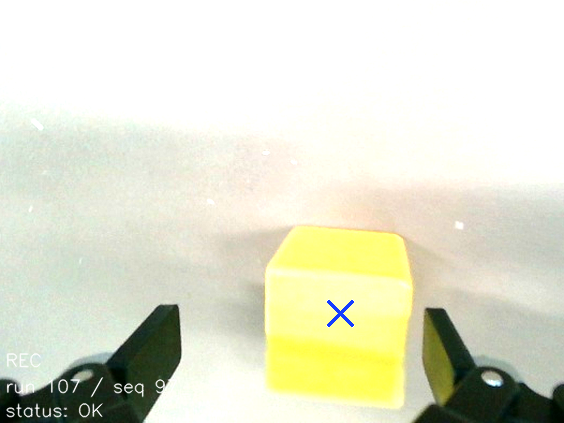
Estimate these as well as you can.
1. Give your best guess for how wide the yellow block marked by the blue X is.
1.9 inches
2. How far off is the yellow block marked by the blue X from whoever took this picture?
5.6 inches
